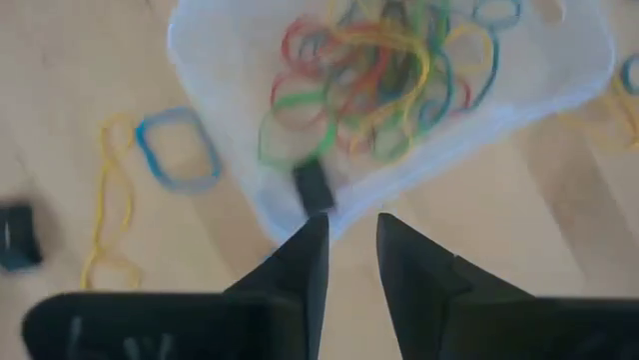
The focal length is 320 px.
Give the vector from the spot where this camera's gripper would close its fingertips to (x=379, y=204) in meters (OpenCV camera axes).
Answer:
(0.035, 0.000, 0.132)

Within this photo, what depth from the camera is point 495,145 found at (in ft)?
0.79

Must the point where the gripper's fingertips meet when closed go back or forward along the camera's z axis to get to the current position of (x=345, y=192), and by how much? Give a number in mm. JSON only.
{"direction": "forward", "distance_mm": 130}

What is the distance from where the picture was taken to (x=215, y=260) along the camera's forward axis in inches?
9.43

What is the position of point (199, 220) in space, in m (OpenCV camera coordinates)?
(-0.088, 0.030, 0.239)

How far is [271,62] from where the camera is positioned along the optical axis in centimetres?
23.6

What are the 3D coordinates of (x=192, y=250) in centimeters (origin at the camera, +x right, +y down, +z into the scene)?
(-9.3, 5.2, 23.9)

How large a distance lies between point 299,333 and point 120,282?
0.23 m

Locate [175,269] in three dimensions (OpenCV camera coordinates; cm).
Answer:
(-10.6, 6.6, 23.9)

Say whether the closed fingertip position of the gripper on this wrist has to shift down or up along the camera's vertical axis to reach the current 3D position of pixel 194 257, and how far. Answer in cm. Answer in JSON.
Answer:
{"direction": "down", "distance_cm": 3.9}

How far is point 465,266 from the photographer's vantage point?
70 mm

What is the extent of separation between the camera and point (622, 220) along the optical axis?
0.24 m

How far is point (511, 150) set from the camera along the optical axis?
0.793ft

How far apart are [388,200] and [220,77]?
0.15 meters

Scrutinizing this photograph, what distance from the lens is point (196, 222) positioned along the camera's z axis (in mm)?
239

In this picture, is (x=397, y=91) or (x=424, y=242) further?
(x=397, y=91)

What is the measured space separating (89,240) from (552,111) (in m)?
0.36

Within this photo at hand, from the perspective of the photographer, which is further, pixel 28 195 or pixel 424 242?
pixel 28 195

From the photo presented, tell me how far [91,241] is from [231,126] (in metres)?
0.13

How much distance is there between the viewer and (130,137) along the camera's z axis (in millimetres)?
236

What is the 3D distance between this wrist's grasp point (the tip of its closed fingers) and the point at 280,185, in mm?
136

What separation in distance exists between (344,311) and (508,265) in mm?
129

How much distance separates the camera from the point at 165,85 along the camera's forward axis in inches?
9.29

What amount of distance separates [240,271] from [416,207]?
139 mm

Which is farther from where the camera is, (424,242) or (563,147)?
(563,147)
